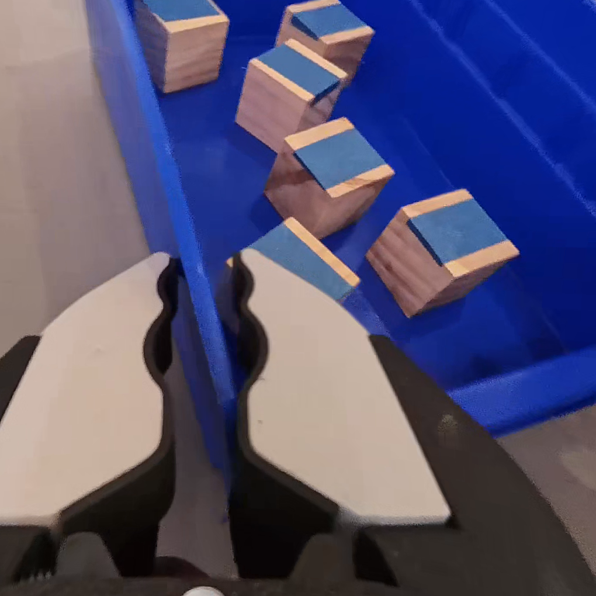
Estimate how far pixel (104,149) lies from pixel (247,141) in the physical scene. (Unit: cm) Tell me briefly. approx 8.0 centimeters
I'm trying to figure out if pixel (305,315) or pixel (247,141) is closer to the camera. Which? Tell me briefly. Pixel (305,315) is closer to the camera.
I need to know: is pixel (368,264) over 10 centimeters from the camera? yes
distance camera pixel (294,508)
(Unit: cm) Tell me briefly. Pixel (294,508) sits about 6.9 centimeters away.
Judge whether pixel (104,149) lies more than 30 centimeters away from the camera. no
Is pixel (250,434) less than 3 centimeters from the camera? no
